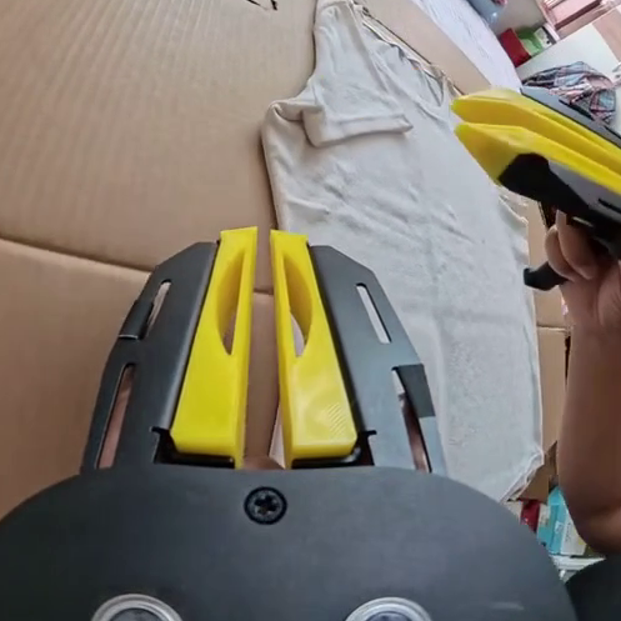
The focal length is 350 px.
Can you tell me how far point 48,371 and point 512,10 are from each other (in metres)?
3.736

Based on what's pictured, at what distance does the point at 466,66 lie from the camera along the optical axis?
872 millimetres

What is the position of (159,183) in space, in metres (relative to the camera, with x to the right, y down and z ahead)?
(-0.109, -0.090, 0.226)

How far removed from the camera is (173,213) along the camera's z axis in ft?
0.760

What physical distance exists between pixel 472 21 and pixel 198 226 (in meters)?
2.152

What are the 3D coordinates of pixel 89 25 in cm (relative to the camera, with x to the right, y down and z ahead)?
(-18.3, -23.5, 19.1)

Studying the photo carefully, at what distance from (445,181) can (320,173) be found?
28.3cm

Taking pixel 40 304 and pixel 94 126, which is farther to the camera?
pixel 94 126

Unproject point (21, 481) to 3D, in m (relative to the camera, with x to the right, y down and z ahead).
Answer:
(-0.157, 0.110, 0.150)

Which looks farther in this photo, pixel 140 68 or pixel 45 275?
pixel 140 68

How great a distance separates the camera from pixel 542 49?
7.160 ft

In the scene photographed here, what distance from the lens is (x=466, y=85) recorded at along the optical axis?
0.801 metres

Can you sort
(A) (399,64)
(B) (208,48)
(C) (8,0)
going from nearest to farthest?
(C) (8,0) → (B) (208,48) → (A) (399,64)

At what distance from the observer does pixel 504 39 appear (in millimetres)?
2326

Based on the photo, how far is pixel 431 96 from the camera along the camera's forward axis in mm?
584

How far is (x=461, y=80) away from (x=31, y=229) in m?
1.028

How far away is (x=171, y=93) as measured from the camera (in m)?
0.240

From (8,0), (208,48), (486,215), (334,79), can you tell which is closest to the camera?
(8,0)

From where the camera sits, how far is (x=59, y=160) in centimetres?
17.9

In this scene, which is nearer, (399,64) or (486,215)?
(399,64)

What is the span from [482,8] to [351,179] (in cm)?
244.7

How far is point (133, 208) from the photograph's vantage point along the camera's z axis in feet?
0.697

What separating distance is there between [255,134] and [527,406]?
0.678 m
